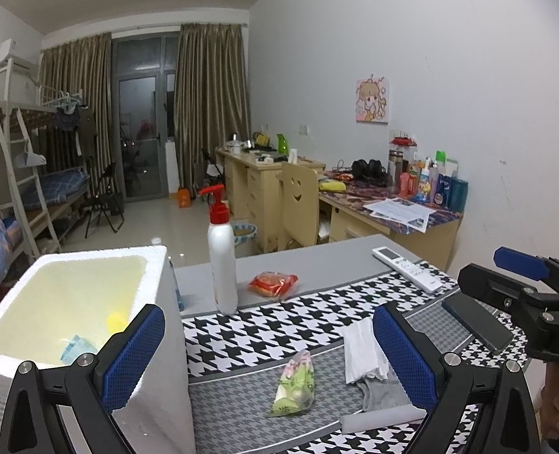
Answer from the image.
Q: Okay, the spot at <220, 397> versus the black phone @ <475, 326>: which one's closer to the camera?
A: The spot at <220, 397> is closer.
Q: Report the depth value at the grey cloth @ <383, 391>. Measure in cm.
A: Looks like 23.6 centimetres.
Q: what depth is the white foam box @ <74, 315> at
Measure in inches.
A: I'd estimate 8.3 inches.
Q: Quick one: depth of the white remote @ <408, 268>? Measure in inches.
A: Approximately 19.1 inches.
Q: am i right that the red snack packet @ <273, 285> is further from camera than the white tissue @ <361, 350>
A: Yes
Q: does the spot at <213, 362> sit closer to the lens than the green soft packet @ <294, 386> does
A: No
